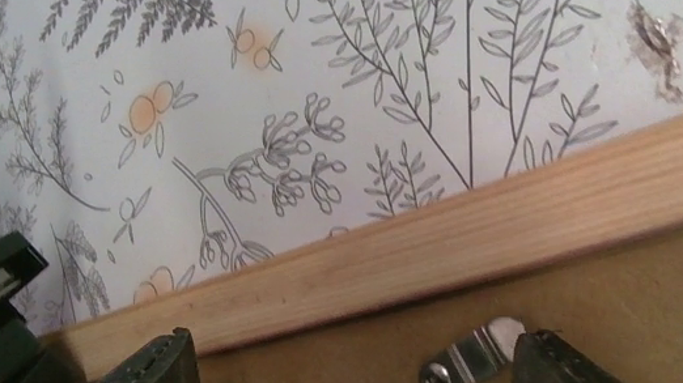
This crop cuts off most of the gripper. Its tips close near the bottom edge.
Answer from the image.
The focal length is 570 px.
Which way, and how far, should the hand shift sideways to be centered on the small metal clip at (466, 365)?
Centering the tool tip on the small metal clip at (466, 365) calls for a sideways translation of 2.1 centimeters to the right.
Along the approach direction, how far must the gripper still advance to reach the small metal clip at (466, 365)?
The gripper's remaining advance to be level with the small metal clip at (466, 365) is 0.9 centimeters.
